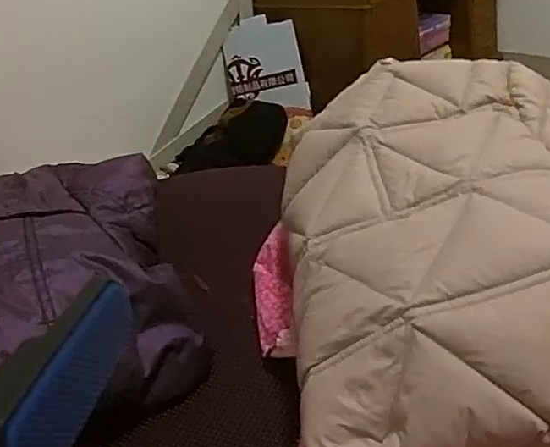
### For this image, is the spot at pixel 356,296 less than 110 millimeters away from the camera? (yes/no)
No

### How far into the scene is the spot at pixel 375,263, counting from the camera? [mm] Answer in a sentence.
Measured from the camera, the spot at pixel 375,263 is 258 millimeters away.

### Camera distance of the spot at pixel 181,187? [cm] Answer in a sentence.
From where the picture was taken, the spot at pixel 181,187 is about 57.2 centimeters away.

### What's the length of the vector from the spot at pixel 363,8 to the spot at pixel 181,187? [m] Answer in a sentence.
Between the spot at pixel 363,8 and the spot at pixel 181,187, the distance is 1.175 meters.

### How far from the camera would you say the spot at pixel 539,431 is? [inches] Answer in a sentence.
The spot at pixel 539,431 is at a depth of 6.9 inches.

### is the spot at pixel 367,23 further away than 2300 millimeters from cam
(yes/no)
No

